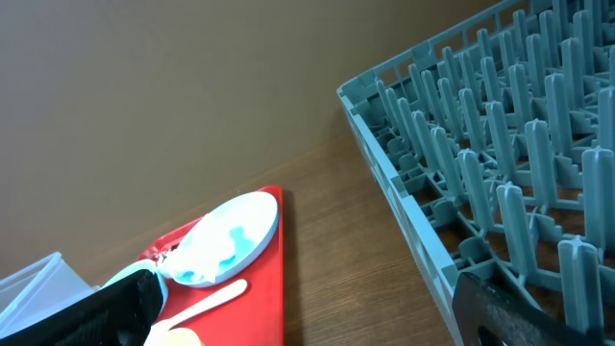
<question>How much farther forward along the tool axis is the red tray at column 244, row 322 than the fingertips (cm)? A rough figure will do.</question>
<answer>16 cm</answer>
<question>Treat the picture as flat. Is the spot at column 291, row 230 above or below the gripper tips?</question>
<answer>above</answer>
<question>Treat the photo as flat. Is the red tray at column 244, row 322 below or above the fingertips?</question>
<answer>below</answer>
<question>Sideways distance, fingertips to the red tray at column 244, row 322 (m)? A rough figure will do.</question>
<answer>left by 0.07 m</answer>
